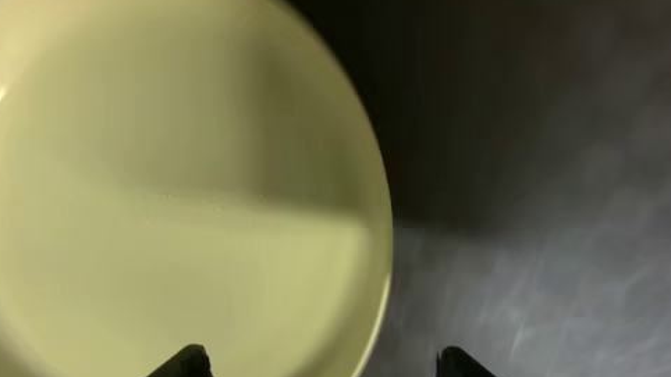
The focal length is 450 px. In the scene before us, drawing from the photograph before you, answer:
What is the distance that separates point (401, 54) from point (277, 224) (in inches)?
2.92

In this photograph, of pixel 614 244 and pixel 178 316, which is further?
pixel 178 316

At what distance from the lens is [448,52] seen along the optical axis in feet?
0.494

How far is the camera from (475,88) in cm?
15.0

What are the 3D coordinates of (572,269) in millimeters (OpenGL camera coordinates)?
(77, -26, -149)

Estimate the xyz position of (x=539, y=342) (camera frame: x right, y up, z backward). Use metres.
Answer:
(0.070, -0.053, -0.154)

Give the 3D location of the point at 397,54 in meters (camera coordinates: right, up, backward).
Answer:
(0.021, 0.045, -0.155)

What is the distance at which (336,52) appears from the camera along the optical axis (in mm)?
159

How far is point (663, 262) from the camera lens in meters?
0.142

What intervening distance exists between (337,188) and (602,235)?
87mm

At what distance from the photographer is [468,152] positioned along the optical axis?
15.3 centimetres

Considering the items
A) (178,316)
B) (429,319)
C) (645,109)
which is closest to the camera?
(645,109)

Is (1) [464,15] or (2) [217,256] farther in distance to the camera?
(2) [217,256]

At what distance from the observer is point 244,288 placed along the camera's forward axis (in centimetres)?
17.6

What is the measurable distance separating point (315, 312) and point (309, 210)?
39 millimetres

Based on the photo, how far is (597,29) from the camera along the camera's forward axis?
5.48 inches

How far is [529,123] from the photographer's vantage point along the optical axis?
0.147 meters

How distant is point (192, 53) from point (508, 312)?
0.481ft

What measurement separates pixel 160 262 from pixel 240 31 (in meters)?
0.097

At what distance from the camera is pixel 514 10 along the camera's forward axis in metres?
0.144

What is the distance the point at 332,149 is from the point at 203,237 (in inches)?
2.49

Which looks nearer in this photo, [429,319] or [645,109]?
[645,109]

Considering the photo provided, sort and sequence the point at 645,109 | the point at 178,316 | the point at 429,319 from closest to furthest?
1. the point at 645,109
2. the point at 429,319
3. the point at 178,316
